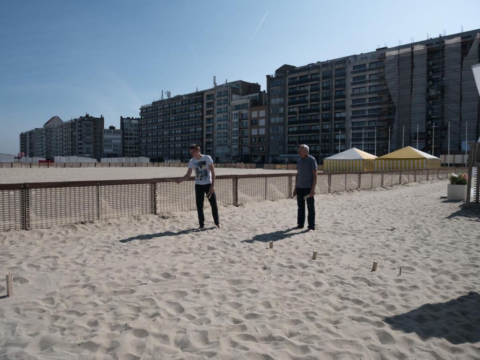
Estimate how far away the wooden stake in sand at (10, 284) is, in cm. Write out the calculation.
Opposite edges: (9, 272), (10, 296)
Actual size ≈ 27.6 cm
Size in the image = sqrt((10 - 9)^2 + (296 - 272)^2) = 24 px
Focal length ≈ 340 px
Distance = focal length * actual size / size in the image = 340 * 27.6 / 24 = 391.0 cm
